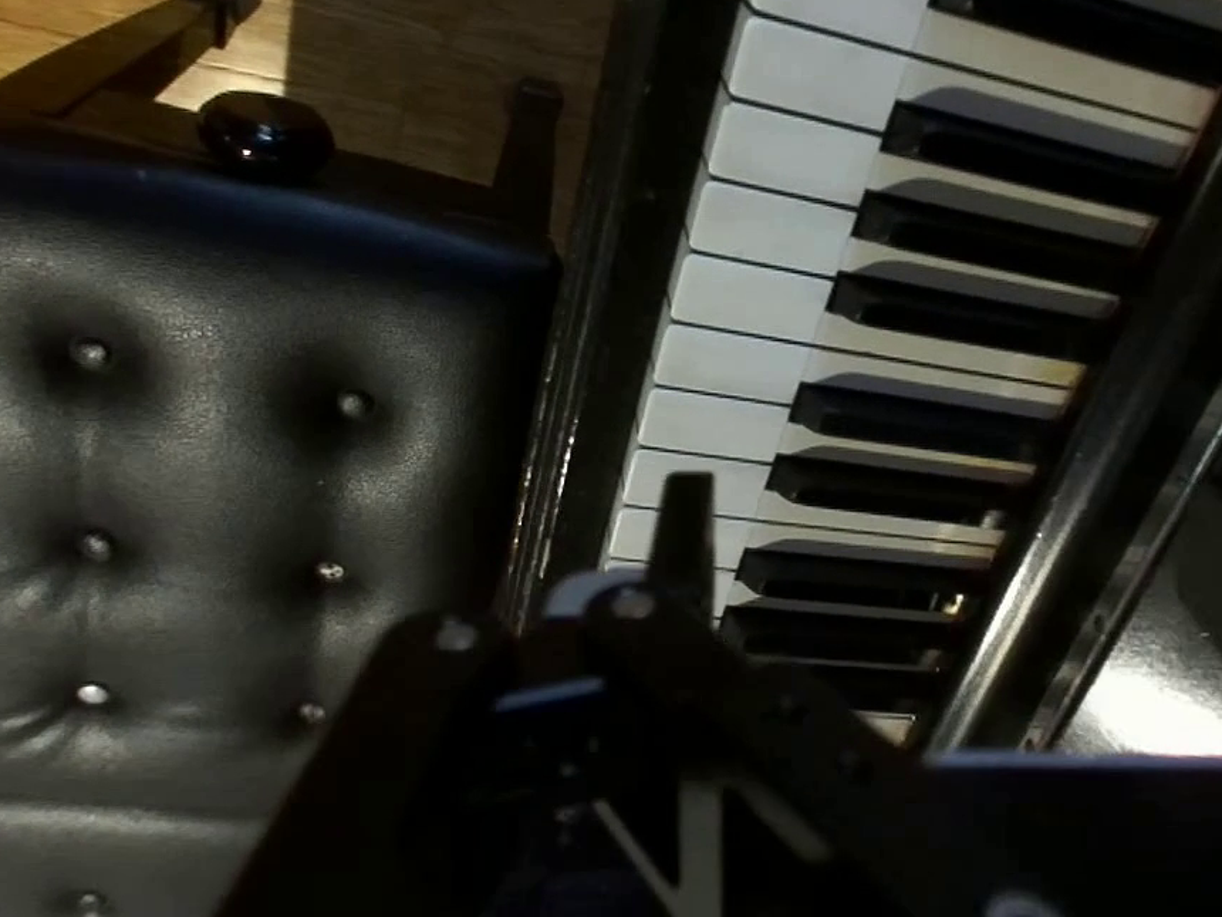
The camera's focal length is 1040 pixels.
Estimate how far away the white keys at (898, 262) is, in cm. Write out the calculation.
Physical size ≈ 13.7 cm
Endpoints: (690, 209), (1094, 312)
Size in pixels = √((1094 - 690)² + (312 - 209)²) = 417 px
Distance = focal length · physical size / size in pixels = 1040 · 13.7 / 417 = 34.2 cm
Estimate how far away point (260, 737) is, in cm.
76.8
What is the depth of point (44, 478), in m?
0.630
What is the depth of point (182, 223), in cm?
56.6
